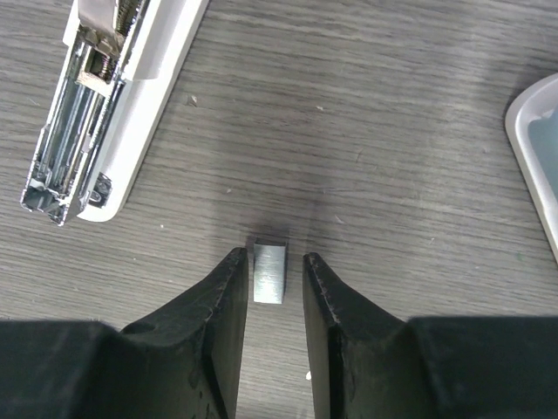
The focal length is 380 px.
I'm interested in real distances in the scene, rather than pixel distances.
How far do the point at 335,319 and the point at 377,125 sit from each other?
0.077 m

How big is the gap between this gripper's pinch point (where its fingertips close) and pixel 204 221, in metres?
0.032

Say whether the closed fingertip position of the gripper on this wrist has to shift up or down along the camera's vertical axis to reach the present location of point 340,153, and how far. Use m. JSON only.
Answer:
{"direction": "up", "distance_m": 0.040}

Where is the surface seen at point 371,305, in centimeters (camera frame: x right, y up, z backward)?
(2.2, -2.3, -8.9)

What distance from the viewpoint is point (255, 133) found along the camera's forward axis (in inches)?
5.36

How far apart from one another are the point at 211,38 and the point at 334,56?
0.136 feet

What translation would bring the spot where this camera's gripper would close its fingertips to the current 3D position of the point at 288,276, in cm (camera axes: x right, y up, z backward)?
(0.6, -0.8, -0.7)

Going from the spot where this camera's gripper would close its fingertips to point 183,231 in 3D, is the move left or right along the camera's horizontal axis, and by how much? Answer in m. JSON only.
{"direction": "left", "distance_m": 0.037}

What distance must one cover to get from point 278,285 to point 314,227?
0.095 ft

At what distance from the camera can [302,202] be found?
14.4 centimetres

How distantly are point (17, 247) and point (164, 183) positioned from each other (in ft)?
0.253

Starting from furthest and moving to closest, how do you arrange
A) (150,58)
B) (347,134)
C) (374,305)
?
(347,134), (150,58), (374,305)

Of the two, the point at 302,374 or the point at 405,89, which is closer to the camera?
the point at 405,89

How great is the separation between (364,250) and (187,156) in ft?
0.255

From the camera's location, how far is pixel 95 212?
0.143 m

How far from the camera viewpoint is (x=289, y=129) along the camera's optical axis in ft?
0.441

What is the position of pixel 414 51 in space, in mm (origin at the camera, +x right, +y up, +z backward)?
(44, 51, -121)

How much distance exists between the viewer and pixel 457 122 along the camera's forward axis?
128mm

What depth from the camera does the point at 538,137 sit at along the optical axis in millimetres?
105

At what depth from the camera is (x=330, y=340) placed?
6.8 centimetres

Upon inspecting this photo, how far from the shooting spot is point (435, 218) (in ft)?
0.463

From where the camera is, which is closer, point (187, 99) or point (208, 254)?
point (187, 99)

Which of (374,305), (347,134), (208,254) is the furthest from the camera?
(208,254)

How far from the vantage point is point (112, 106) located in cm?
11.2

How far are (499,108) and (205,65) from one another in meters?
0.100

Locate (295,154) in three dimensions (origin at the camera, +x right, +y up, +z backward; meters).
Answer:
(0.006, 0.020, -0.137)
